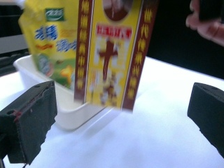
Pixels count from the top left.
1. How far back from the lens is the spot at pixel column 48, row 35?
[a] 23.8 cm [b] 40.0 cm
a
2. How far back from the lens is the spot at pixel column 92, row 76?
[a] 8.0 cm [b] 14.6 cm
b
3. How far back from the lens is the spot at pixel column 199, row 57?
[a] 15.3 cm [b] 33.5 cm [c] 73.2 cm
c
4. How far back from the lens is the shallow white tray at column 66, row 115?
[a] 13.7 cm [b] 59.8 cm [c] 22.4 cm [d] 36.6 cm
c
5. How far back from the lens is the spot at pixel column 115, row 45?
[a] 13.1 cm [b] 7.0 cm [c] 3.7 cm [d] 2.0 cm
a
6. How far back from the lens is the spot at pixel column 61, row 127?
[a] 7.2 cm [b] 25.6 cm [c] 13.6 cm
b
